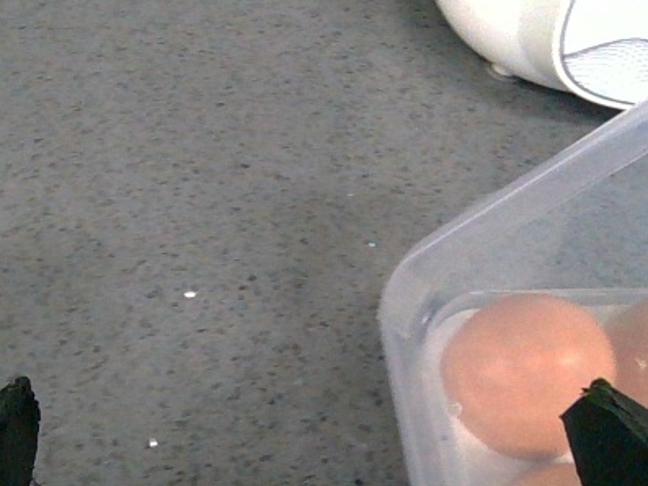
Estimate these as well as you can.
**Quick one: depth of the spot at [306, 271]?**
24.2 cm.

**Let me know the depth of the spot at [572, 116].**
32.5 cm.

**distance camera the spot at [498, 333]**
16.9 cm.

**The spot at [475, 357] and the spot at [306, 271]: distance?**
8.6 cm.

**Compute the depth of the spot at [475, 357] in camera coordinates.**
17.1 cm.

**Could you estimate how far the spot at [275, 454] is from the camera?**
19.7 cm.

